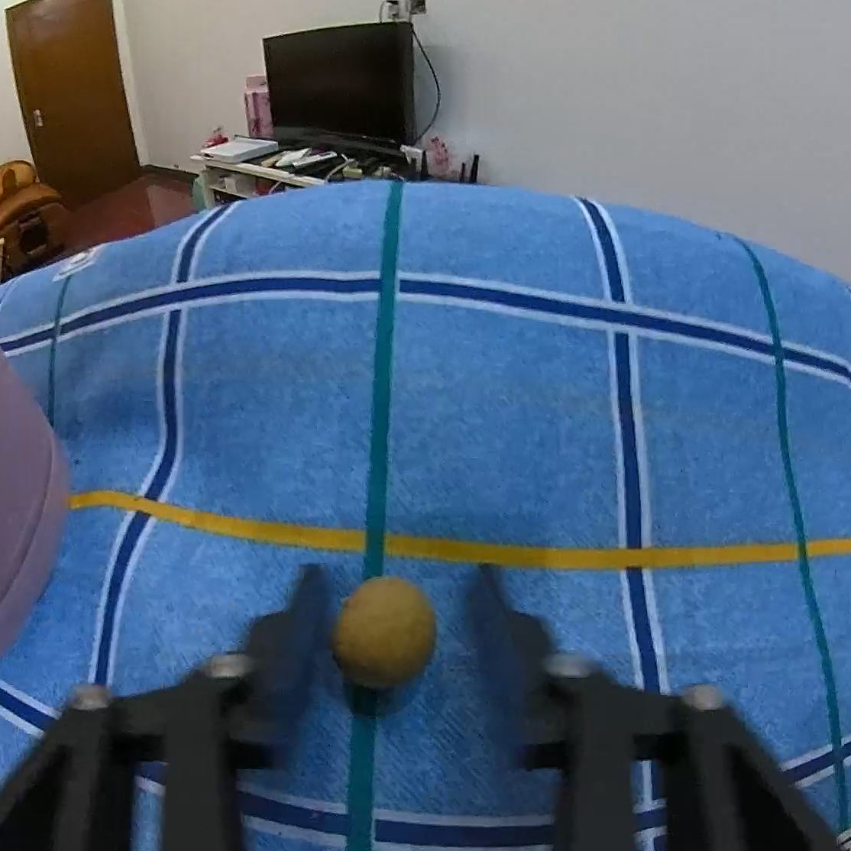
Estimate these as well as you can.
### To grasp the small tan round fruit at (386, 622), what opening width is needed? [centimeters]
Around 2 centimeters across.

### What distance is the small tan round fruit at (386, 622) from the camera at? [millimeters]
Around 99 millimeters.

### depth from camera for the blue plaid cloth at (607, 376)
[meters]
0.14 meters or so.

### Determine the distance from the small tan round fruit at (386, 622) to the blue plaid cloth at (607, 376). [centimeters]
It's about 10 centimeters.

